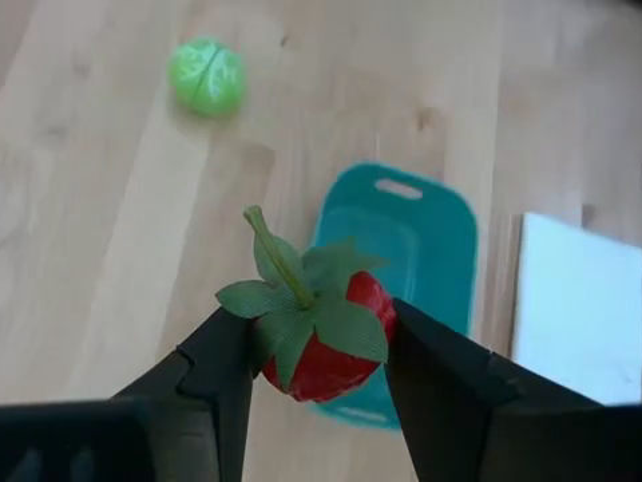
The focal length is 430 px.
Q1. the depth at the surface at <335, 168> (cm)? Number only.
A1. 31.9

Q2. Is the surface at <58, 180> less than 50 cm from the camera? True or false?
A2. True.

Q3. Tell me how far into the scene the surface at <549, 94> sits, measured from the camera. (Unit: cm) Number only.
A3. 40.2

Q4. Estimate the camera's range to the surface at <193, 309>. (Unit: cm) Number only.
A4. 26.8

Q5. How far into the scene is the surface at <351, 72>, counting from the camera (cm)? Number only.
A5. 34.1

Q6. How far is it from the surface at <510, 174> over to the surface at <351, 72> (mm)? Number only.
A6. 156

